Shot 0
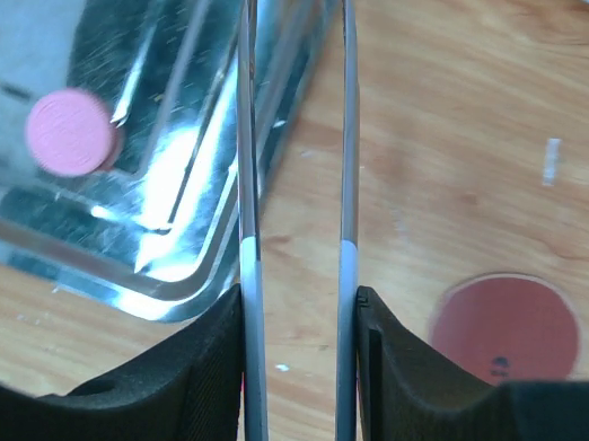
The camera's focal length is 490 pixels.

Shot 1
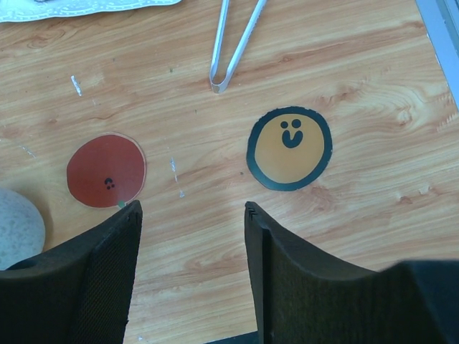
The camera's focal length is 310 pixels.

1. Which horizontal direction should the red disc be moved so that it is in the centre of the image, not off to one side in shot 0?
left
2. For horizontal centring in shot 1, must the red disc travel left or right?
right
